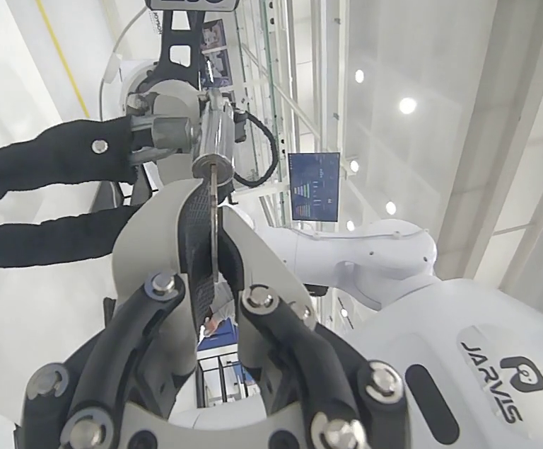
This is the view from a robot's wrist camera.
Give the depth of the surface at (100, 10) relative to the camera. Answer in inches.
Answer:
Roughly 135 in.
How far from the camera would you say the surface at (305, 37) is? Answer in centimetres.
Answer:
It's roughly 534 cm from the lens.
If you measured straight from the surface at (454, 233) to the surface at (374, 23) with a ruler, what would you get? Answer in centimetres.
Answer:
Roughly 311 cm.
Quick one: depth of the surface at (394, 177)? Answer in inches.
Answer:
I'd say 216 in.
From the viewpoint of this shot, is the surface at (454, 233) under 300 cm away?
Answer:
Nope.
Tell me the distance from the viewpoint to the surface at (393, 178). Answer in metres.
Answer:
5.51 m from the camera.
